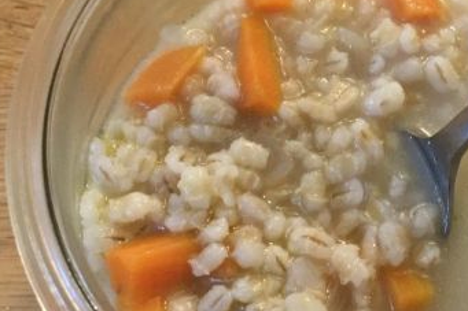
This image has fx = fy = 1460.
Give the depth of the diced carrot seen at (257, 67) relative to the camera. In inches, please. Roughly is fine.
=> 12 inches.
